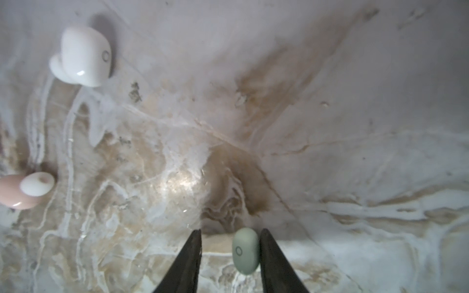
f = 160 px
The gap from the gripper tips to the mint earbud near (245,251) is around 1.1 cm.
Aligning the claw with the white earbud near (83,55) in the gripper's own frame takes 5.6 cm left and 8.8 cm up.
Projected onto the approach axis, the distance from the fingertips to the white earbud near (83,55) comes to 1.0 cm.
